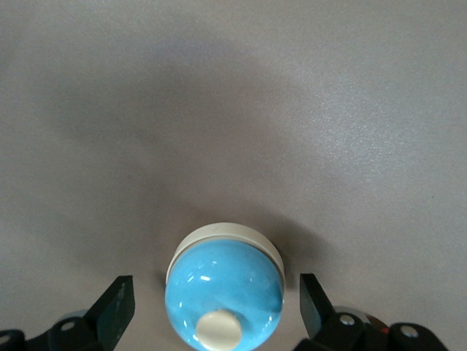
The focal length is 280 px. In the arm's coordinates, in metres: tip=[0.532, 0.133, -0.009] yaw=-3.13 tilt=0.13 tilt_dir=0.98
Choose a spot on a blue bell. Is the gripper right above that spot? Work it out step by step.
Blue bell: at (222, 292)
Where the gripper would land: (216, 279)
Gap right in the picture: about 0.008 m
Gap up in the picture: about 0.019 m (measured in the arm's xy plane; from this camera angle, the point appears below the landing spot)
Picture right, in the arm's axes = (cos(yaw), sin(yaw)) = (cos(-3.13), sin(-3.13)) = (-1.000, -0.012)
Picture up, in the arm's axes = (-sin(yaw), cos(yaw)) = (0.012, -1.000)
Move = gap right * picture right + gap up * picture up = 0.008 * (-1.000, -0.012) + 0.019 * (0.012, -1.000) = (-0.008, -0.019) m
Goal = tip + move = (0.532, 0.133) + (-0.008, -0.019) = (0.524, 0.114) m
Length of the move = sqrt((-0.008)^2 + (-0.019)^2) = 0.021 m
Lined up (within 0.02 m)? 0.021 >= 0.02, so no
